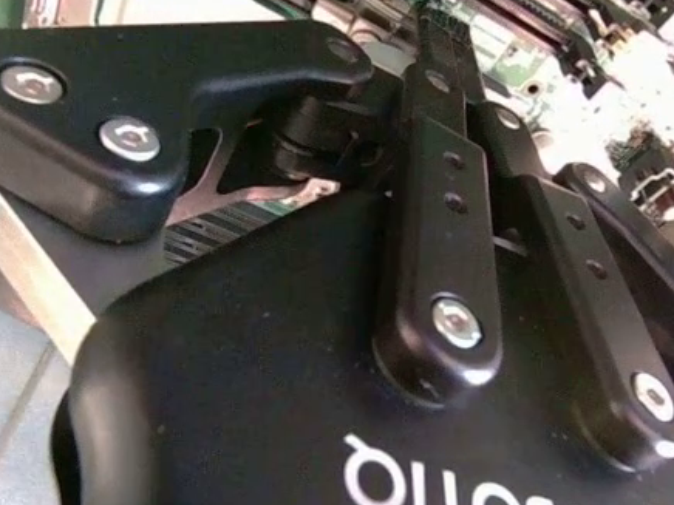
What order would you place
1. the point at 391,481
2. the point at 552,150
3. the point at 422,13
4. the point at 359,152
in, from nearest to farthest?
the point at 391,481
the point at 359,152
the point at 422,13
the point at 552,150

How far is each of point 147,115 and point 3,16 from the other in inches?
4.30

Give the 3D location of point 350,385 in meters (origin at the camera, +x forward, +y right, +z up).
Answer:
(0.061, 0.001, -0.013)

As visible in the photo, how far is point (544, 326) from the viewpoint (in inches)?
3.08

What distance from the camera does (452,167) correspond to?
90mm

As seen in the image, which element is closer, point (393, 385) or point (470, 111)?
point (393, 385)

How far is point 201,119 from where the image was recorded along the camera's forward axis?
0.291 ft

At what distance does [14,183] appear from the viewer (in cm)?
7.2

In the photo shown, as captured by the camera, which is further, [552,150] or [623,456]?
[552,150]

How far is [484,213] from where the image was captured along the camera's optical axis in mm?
83

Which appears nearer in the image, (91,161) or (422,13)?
(91,161)

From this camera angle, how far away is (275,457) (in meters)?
0.05

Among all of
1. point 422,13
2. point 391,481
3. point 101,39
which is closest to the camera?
point 391,481

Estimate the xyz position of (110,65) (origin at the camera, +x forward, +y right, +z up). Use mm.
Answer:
(82, -30, 24)

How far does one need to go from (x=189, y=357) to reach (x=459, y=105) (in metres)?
0.07

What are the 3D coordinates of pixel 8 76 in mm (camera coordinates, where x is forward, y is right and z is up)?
(73, -38, 21)

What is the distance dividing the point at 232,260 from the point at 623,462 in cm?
4.8

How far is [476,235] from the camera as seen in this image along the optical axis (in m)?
0.08

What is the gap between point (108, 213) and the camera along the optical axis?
71 millimetres

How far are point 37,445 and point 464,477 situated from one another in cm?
15.0

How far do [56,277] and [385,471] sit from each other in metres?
0.04

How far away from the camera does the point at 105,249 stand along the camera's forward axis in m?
0.07
